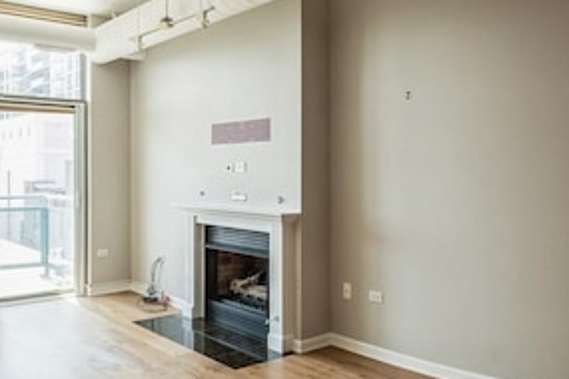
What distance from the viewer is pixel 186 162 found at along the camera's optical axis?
230 inches

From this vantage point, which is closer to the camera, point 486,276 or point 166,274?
point 486,276

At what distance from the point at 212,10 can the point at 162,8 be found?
2.23 ft

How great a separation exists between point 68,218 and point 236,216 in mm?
2514

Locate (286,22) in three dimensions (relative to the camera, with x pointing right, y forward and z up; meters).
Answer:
(0.00, 4.67, 1.39)

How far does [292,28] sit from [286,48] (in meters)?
0.17

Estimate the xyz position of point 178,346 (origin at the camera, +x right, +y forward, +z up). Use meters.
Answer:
(-0.90, 4.70, -1.29)

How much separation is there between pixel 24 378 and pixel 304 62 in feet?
10.3

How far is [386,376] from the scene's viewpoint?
164 inches

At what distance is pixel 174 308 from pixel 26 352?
1.73 m

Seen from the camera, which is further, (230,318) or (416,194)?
(230,318)

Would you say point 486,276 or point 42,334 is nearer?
point 486,276

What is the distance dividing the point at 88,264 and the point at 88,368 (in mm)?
2464

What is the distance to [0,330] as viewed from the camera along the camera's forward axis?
4997 millimetres

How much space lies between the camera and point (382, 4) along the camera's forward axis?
437cm

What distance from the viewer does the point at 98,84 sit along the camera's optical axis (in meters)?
6.39

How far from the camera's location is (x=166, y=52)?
6053 mm

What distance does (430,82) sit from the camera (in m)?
4.12

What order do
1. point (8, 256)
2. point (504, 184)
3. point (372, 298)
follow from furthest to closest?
point (8, 256) → point (372, 298) → point (504, 184)

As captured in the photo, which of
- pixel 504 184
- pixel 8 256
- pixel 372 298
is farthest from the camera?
pixel 8 256

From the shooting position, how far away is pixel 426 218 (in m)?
4.17

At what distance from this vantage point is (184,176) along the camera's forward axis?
231 inches

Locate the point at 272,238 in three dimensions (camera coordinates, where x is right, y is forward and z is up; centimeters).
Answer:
(-12, 466, -39)
